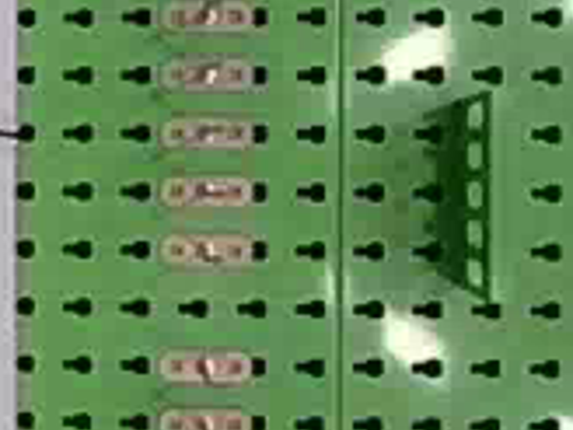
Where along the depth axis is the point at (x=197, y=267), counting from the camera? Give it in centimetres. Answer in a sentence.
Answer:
Along the camera's viewing axis, the point at (x=197, y=267) is 64.7 cm out.
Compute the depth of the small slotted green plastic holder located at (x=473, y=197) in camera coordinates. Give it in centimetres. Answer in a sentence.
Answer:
The z-distance from the camera to the small slotted green plastic holder located at (x=473, y=197) is 63.0 cm.
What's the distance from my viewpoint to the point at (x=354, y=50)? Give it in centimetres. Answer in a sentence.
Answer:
The distance from the camera to the point at (x=354, y=50) comes out to 65.6 cm.
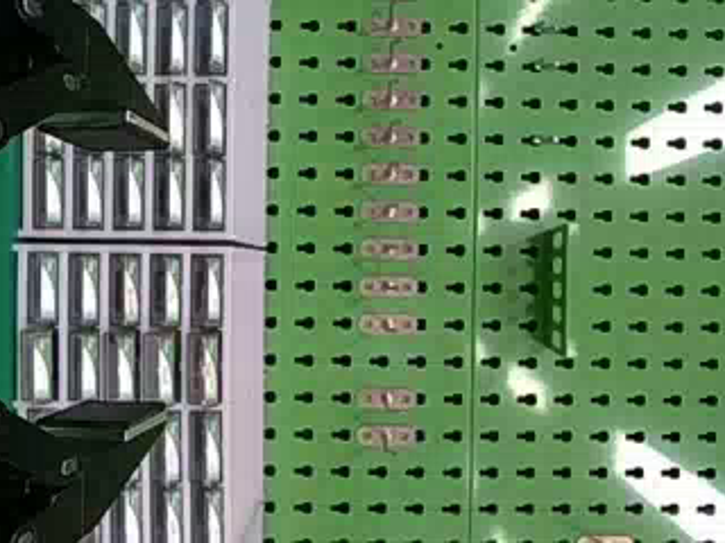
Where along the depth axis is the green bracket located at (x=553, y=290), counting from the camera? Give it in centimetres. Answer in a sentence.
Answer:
Along the camera's viewing axis, the green bracket located at (x=553, y=290) is 60.5 cm out.
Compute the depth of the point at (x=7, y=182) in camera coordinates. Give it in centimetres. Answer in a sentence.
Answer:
The z-distance from the camera to the point at (x=7, y=182) is 50.2 cm.
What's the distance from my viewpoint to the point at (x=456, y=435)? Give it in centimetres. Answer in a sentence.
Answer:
The distance from the camera to the point at (x=456, y=435) comes out to 66.0 cm.
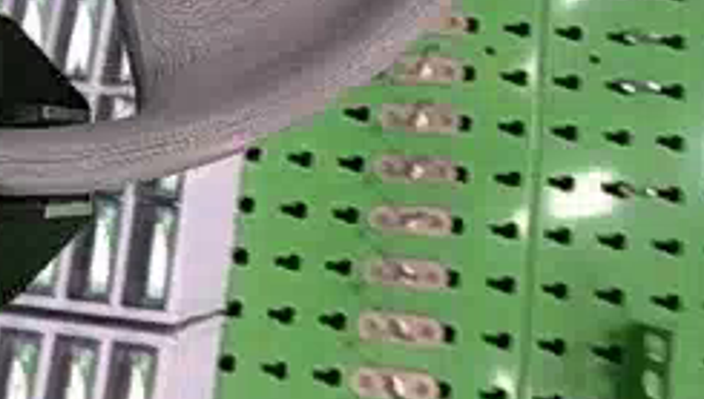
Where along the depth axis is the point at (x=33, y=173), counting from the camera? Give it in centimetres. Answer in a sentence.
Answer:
Along the camera's viewing axis, the point at (x=33, y=173) is 11.6 cm out.
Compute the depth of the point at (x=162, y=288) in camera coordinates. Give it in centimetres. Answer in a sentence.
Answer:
The z-distance from the camera to the point at (x=162, y=288) is 44.1 cm.
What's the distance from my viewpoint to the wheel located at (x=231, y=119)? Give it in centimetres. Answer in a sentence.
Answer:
The distance from the camera to the wheel located at (x=231, y=119) comes out to 12.5 cm.
